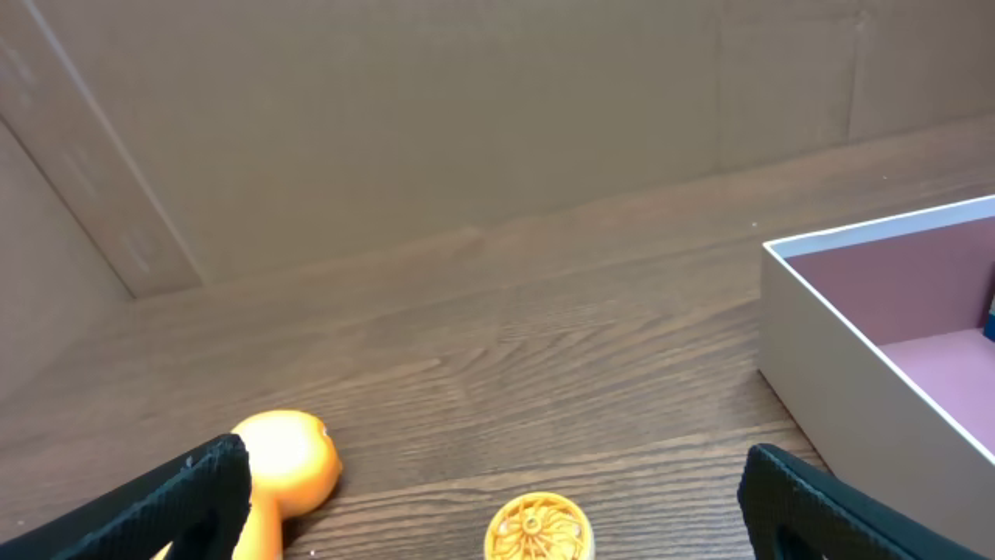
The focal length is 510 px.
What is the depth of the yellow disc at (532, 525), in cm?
24.0
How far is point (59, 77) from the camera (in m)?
0.521
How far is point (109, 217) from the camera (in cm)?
60.6
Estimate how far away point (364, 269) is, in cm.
57.8
